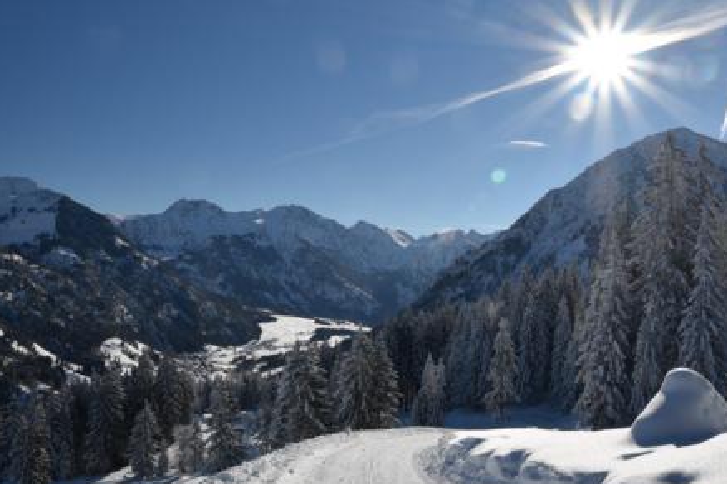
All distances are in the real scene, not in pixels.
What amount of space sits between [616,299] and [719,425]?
2074 cm

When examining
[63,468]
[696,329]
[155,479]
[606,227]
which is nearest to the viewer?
[696,329]

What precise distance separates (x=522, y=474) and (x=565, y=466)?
121 centimetres

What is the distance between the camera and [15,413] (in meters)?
62.7

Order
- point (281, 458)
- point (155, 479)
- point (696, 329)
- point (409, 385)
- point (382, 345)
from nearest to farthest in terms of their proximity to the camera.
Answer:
point (281, 458) → point (696, 329) → point (382, 345) → point (155, 479) → point (409, 385)

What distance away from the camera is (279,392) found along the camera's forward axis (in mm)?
38052

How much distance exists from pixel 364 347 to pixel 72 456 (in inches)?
1721

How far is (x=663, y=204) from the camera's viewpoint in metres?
27.9

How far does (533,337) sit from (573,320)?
4615 millimetres

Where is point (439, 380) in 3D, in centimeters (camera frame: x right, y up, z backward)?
(765, -1384, -5128)

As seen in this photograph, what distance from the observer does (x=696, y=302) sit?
25.3m

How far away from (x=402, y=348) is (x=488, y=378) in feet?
85.9

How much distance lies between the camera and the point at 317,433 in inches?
1408

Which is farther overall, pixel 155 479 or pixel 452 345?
pixel 452 345

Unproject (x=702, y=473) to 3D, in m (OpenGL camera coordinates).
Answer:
(5.26, -3.59, -7.61)

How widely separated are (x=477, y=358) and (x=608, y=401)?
110ft

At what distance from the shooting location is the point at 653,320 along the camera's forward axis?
1086 inches

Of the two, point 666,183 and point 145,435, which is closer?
point 666,183

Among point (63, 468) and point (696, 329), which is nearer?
point (696, 329)

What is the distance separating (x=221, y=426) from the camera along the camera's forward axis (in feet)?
137

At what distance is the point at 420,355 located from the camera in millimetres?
76061

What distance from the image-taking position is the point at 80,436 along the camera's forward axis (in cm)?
6494

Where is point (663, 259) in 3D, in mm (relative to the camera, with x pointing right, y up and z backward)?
(16343, -1032, -27760)
